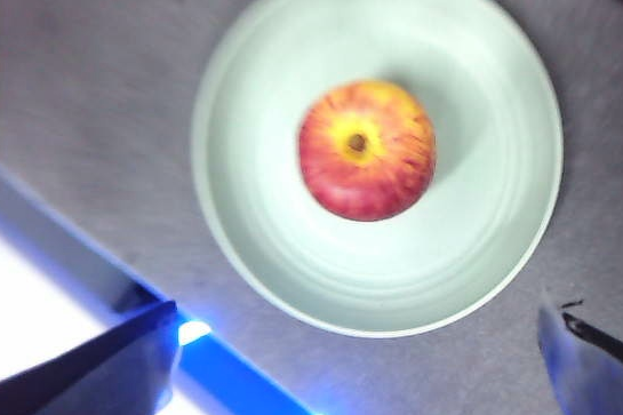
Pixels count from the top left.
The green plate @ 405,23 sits 20.5 centimeters from the gripper's fingertips.
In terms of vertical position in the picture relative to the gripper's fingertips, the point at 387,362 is further down.
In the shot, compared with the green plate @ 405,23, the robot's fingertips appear lower.
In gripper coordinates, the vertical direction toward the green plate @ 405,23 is up.
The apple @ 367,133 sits 12.1 centimeters from the gripper's fingertips.
